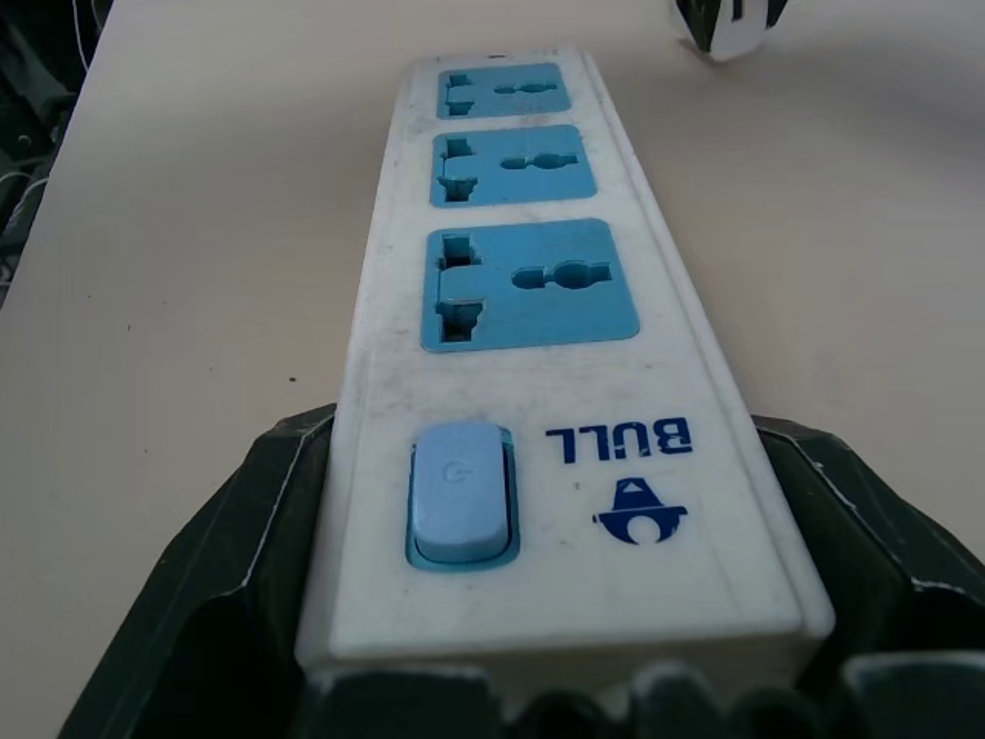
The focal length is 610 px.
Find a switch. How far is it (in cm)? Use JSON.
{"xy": [459, 493], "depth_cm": 6.6}
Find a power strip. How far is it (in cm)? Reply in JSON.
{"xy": [556, 511], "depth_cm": 6.7}
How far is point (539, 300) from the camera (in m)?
0.09
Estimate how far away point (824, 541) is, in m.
0.07
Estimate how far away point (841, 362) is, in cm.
13.1
